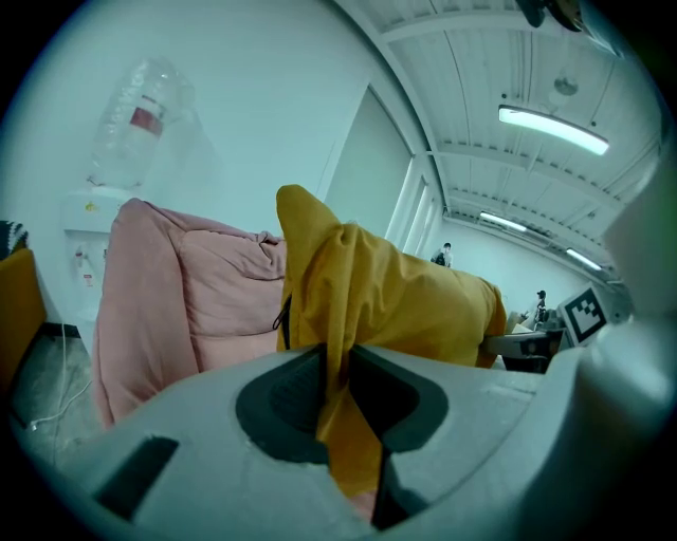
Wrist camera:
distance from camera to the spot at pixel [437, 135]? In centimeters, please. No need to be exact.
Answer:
Looks like 187 centimeters.
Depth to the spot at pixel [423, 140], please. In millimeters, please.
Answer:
It's about 1986 millimeters away.
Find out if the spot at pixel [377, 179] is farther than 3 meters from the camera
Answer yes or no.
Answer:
No
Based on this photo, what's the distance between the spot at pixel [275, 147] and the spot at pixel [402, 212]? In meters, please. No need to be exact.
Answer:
Around 2.14 meters.
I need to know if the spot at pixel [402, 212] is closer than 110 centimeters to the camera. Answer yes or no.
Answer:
No
